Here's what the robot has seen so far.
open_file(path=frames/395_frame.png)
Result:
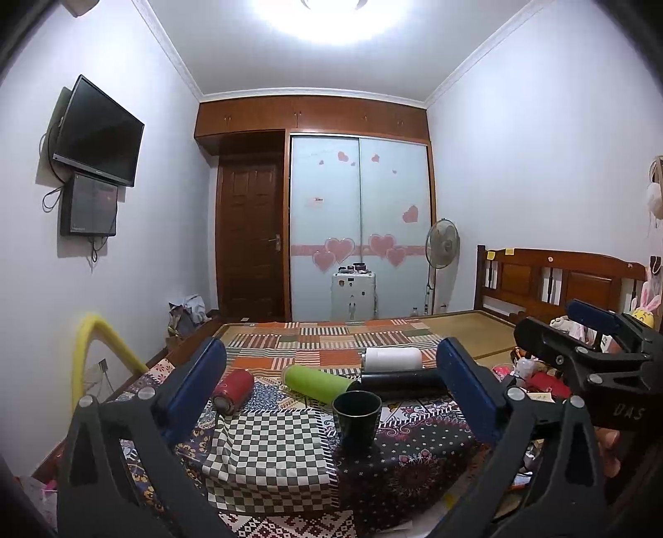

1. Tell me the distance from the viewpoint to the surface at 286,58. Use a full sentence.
The z-distance from the camera to the surface at 286,58 is 1.66 metres.
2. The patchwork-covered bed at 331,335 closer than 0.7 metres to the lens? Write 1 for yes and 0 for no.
0
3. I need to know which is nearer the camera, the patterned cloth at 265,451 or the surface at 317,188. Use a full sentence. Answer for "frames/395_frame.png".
Of the surface at 317,188 and the patterned cloth at 265,451, the one nearer the lens is the patterned cloth at 265,451.
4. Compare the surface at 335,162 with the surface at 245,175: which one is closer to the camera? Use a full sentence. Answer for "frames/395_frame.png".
Of the surface at 335,162 and the surface at 245,175, the lower depth value goes to the surface at 335,162.
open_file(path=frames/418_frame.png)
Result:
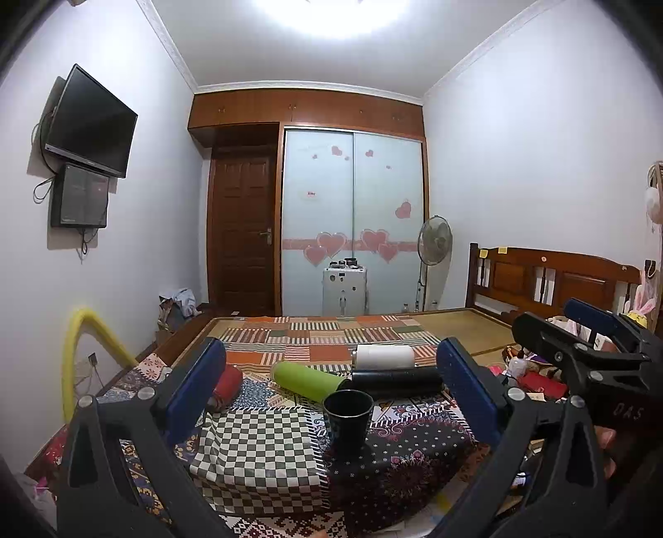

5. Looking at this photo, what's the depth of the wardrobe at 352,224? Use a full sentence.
The wardrobe at 352,224 has a depth from the camera of 2.46 metres.
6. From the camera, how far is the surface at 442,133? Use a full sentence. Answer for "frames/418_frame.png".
The surface at 442,133 lies at roughly 2.10 metres from the camera.
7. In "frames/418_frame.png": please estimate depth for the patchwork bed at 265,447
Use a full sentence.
Seen from the camera, the patchwork bed at 265,447 lies at a depth of 0.31 metres.
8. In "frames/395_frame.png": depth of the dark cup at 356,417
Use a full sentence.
In camera coordinates, the dark cup at 356,417 has a depth of 0.30 metres.
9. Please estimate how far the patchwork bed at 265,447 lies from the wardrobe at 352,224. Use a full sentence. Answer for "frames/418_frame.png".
The distance from the patchwork bed at 265,447 to the wardrobe at 352,224 is 2.28 metres.
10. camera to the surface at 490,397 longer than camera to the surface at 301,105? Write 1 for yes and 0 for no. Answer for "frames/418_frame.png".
0
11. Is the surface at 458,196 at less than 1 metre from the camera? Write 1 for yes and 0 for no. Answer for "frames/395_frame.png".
0
